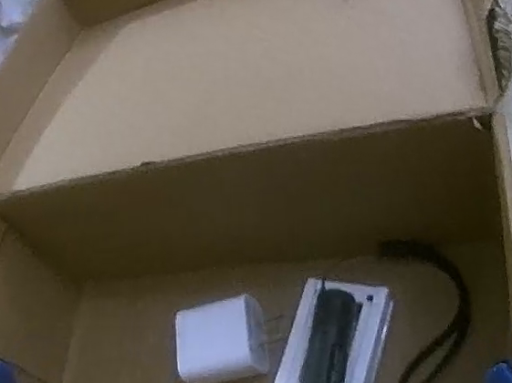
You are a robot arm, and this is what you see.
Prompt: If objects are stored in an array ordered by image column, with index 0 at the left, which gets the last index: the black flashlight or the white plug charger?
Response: the black flashlight

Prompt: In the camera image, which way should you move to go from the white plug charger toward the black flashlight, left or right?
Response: right

